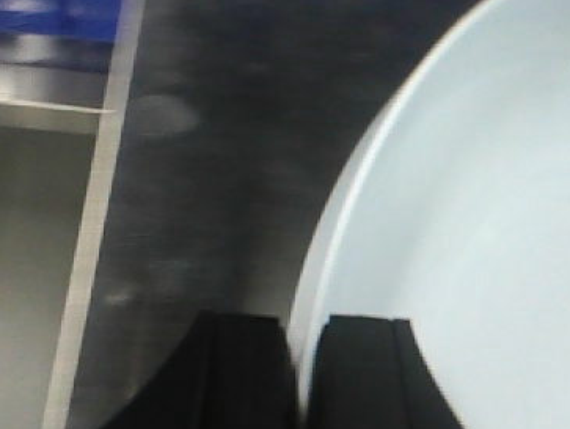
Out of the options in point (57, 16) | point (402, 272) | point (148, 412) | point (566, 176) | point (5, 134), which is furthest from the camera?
point (5, 134)

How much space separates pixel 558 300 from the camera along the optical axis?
0.587ft

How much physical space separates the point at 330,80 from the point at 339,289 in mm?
168

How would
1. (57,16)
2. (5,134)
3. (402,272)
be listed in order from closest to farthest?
(402,272) → (57,16) → (5,134)

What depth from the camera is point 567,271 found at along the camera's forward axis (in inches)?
7.07

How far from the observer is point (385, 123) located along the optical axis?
13.1cm

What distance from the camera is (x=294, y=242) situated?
0.874 ft

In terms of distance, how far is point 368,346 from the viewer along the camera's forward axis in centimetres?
10.5

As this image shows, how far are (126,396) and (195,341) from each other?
143mm

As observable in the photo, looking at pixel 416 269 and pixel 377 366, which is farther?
pixel 416 269

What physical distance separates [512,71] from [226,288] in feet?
0.424

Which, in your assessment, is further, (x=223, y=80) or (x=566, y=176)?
(x=223, y=80)

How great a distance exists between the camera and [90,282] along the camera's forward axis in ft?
0.838

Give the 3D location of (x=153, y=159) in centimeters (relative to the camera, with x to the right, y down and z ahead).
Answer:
(-4.6, -1.9, 27.1)

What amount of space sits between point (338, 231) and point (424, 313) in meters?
0.046

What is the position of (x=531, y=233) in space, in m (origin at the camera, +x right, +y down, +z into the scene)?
(0.055, 0.004, 0.175)

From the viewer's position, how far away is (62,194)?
3.604 ft

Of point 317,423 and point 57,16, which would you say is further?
point 57,16

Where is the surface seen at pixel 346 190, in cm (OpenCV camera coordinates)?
(1.0, -0.4, 12.9)

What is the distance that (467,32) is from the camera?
0.145 metres

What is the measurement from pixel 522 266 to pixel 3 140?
1.050 m

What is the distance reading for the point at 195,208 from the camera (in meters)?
0.267
